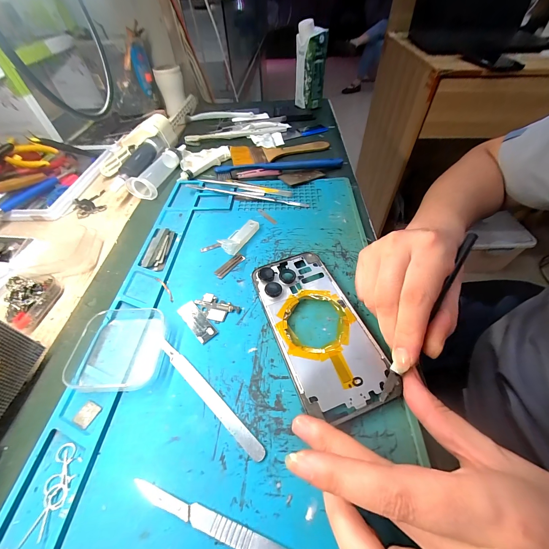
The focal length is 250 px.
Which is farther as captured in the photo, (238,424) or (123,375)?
(123,375)

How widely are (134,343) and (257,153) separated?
333mm

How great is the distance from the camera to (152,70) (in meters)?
0.50

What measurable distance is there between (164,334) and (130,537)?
0.12 m

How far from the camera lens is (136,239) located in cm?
30.4

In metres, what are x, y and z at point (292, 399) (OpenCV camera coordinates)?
(0.013, 0.088, 0.177)

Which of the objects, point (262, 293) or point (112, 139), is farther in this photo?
point (112, 139)

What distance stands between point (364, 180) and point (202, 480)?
1315mm

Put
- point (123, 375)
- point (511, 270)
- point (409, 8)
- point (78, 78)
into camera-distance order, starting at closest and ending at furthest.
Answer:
point (123, 375) → point (78, 78) → point (409, 8) → point (511, 270)

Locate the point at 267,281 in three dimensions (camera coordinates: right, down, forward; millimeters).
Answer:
(-6, 6, 231)

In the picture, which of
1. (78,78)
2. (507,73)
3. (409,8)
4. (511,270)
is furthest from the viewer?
(511,270)

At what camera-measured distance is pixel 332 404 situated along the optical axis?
16.8cm

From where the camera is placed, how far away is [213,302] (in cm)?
22.9

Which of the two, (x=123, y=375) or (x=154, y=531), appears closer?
(x=154, y=531)

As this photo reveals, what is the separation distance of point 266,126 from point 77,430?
49.4 centimetres

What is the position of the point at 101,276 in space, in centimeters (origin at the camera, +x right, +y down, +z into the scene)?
(-18.2, 0.2, 26.2)

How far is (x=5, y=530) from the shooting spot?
14.0 cm

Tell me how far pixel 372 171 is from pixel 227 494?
1.31 meters

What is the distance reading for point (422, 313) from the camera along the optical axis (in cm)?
16.3

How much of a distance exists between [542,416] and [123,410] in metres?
0.38

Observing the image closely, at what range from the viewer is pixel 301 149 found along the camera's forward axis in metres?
0.41

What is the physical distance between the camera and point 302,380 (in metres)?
0.18

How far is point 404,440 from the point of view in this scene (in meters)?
0.16
